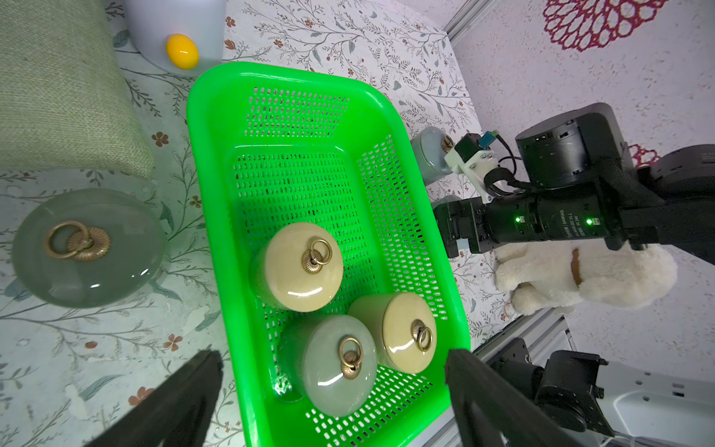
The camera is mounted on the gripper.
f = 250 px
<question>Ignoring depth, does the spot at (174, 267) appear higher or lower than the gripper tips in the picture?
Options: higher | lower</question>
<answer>higher</answer>
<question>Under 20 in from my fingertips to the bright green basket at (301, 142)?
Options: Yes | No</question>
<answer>Yes</answer>
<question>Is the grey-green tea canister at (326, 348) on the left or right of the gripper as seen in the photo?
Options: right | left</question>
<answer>left</answer>
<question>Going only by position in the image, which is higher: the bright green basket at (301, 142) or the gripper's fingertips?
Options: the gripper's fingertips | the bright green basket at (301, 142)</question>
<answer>the bright green basket at (301, 142)</answer>
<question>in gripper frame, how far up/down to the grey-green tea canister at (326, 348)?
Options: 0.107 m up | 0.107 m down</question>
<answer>0.107 m down</answer>
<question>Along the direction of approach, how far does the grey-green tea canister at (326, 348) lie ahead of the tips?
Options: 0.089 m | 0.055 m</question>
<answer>0.089 m</answer>
